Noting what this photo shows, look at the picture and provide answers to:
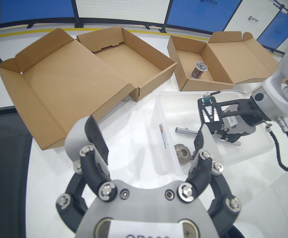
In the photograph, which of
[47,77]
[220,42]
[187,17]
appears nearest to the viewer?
[47,77]

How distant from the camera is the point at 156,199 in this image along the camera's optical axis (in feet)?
0.20

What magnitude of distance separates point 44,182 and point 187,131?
0.39m

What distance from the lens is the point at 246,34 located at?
500mm

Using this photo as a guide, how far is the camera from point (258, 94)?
0.19m

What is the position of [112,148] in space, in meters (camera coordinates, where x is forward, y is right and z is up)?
(0.280, -0.077, -0.074)

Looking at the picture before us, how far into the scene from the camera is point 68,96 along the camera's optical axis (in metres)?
0.28

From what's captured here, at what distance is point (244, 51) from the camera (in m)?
0.49

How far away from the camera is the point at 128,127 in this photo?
31.3 centimetres

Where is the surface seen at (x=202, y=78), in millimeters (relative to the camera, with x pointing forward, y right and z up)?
(482, 276, 190)

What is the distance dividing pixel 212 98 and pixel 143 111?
0.632 ft

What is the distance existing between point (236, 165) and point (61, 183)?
477mm

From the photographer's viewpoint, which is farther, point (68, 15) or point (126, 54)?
point (68, 15)

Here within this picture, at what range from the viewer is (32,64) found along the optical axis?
0.31 meters

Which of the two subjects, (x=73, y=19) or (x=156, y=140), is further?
(x=73, y=19)

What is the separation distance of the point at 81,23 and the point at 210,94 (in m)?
2.01

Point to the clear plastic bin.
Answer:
[159, 105]

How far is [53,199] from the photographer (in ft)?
0.69
